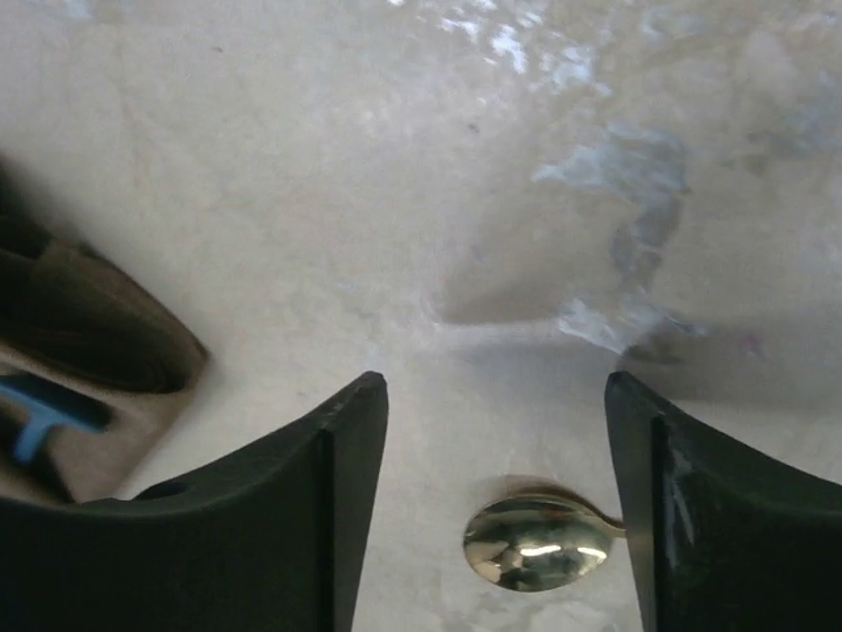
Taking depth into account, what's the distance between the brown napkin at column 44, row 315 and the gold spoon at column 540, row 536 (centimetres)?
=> 18.6 cm
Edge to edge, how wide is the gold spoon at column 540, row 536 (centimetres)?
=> 4.5 cm
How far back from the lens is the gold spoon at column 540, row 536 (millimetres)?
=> 176 mm
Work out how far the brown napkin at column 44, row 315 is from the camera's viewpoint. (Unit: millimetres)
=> 197 mm
